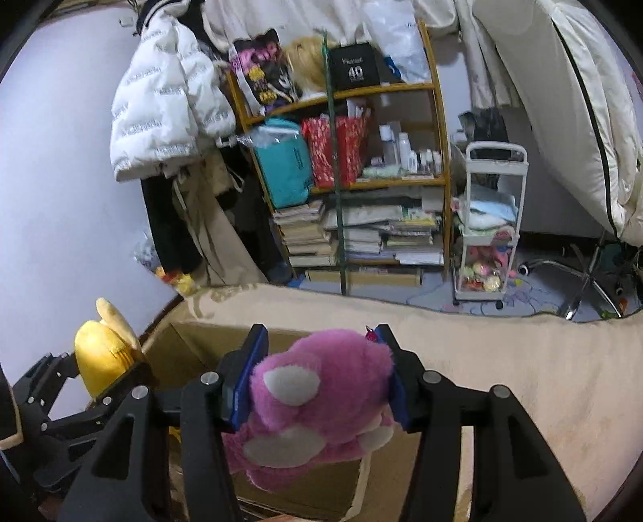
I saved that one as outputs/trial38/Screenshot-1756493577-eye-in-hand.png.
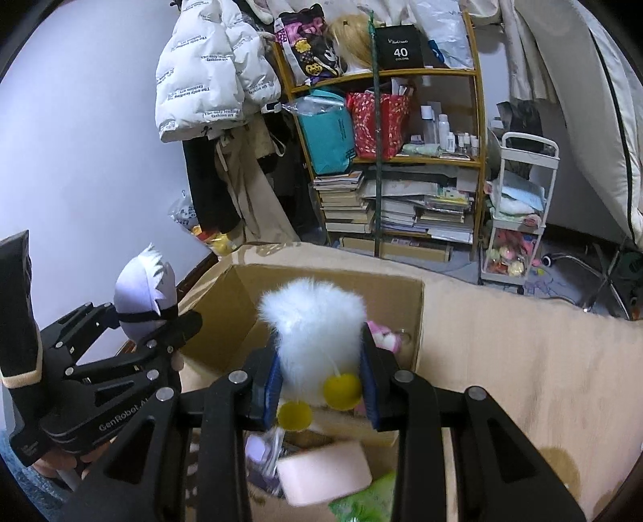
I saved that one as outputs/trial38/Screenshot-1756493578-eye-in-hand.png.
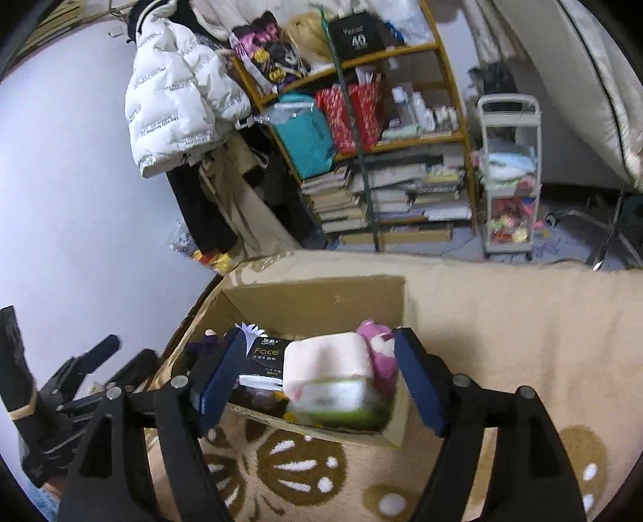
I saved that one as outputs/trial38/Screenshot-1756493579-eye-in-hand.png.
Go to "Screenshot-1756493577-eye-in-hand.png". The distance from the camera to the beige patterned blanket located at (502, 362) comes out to 9.0 in.
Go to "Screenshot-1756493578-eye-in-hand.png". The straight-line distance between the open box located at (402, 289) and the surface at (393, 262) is 8.7 in.
